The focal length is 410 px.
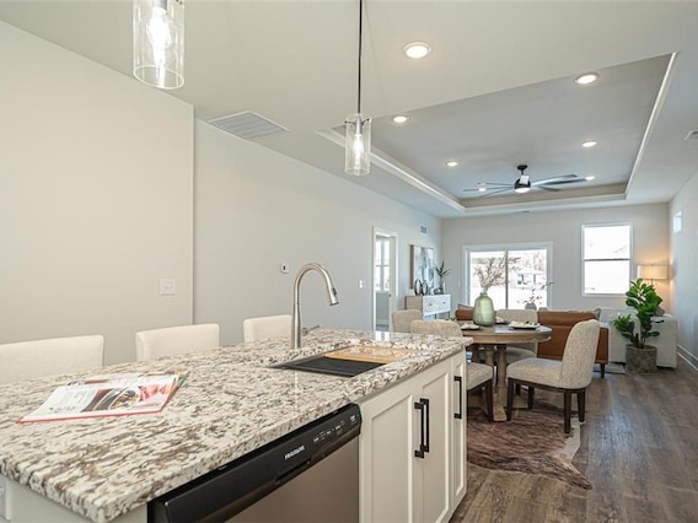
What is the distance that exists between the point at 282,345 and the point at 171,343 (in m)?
0.59

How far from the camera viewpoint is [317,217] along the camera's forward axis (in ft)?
17.4

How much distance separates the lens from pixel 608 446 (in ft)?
9.75

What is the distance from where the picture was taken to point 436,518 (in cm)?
184

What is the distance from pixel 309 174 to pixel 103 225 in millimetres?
2697

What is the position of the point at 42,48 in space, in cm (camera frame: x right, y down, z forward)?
(-190, -133, 264)

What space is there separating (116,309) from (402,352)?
7.03ft

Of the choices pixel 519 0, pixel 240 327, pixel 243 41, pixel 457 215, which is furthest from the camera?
pixel 457 215

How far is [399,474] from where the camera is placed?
151 cm

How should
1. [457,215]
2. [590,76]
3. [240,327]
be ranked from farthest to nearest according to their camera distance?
[457,215] → [240,327] → [590,76]

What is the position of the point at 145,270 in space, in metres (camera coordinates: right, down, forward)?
(-1.54, 0.07, 3.18)

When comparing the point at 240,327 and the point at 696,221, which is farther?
the point at 696,221

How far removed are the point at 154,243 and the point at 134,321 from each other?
599 millimetres

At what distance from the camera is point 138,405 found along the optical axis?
1.10 meters

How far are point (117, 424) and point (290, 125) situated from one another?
3375 millimetres

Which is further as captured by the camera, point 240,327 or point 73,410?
point 240,327

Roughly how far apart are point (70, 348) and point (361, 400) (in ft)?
4.21

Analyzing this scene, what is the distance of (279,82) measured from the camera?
3105 mm

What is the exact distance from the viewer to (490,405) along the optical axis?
3.57m

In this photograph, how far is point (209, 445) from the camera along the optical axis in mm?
840

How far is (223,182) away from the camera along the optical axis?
402cm

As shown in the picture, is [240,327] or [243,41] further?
[240,327]

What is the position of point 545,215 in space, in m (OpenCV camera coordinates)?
(4.20, -0.99, 8.68)
